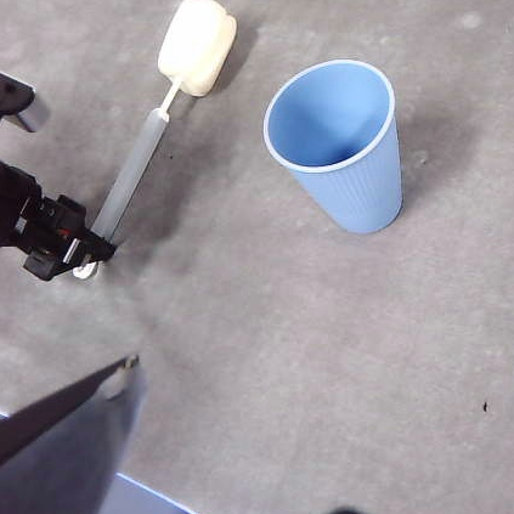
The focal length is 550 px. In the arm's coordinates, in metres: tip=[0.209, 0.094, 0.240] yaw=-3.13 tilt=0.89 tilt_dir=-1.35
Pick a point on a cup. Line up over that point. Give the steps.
Cup: at (335, 146)
Spot straight below the gripper: (425, 486)
Offset right in the picture: about -0.043 m
Offset up in the picture: about 0.219 m
Picture right, in the arm's axes = (cos(yaw), sin(yaw)) = (cos(-3.13), sin(-3.13)) = (-1.000, -0.012)
Picture up, in the arm's axes = (-sin(yaw), cos(yaw)) = (0.012, -1.000)
Move = offset right * picture right + offset up * picture up = -0.043 * (-1.000, -0.012) + 0.219 * (0.012, -1.000) = (0.046, -0.218) m
Goal = tip + move = (0.209, 0.094) + (0.046, -0.218) = (0.255, -0.124) m
Distance to move = sqrt(0.046^2 + (-0.218)^2) = 0.223 m
Already lined up (within 0.02 m)? 0.223 >= 0.02, so no
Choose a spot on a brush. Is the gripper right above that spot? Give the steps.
Brush: at (140, 168)
Spot straight below the gripper: (425, 486)
Offset right in the picture: about -0.223 m
Offset up in the picture: about 0.254 m
Picture right, in the arm's axes = (cos(yaw), sin(yaw)) = (cos(-3.13), sin(-3.13)) = (-1.000, -0.012)
Picture up, in the arm's axes = (-sin(yaw), cos(yaw)) = (0.012, -1.000)
Move = offset right * picture right + offset up * picture up = -0.223 * (-1.000, -0.012) + 0.254 * (0.012, -1.000) = (0.226, -0.251) m
Goal = tip + move = (0.209, 0.094) + (0.226, -0.251) = (0.435, -0.157) m
Distance to move = sqrt(0.226^2 + (-0.251)^2) = 0.338 m
Lined up (within 0.02 m)? 0.338 >= 0.02, so no
